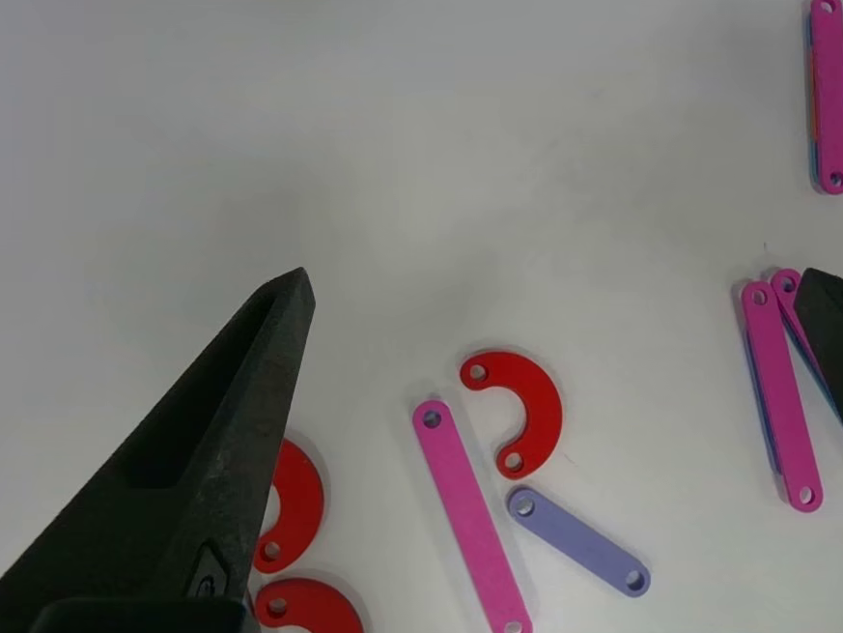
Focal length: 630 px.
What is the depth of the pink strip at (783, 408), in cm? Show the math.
Actual size ≈ 13.0 cm
Edges: (752, 282), (808, 511)
Size in pixels = √((808 − 752)² + (511 − 282)²) = 236 px
Distance from the camera = focal length × actual size ÷ size in pixels = 630 × 13.0 ÷ 236 = 34.7 cm
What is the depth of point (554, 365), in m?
0.342
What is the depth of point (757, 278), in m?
0.365
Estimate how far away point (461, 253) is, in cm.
34.3
